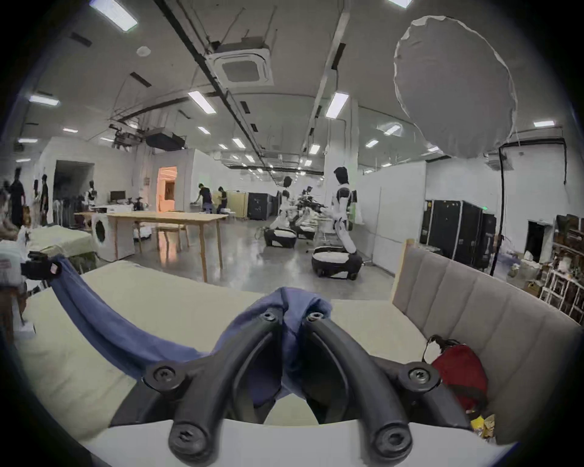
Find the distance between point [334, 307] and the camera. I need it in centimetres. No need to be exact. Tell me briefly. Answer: 81 centimeters, roughly.
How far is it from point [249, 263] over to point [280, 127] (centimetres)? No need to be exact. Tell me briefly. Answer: Roughly 790 centimeters.
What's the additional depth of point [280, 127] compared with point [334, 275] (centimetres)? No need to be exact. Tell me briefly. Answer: Roughly 557 centimeters farther from the camera.
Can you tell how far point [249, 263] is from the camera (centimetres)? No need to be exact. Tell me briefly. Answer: The camera is 264 centimeters from point [249, 263].
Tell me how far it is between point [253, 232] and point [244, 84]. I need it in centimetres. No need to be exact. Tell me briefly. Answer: Roughly 413 centimeters in a straight line.
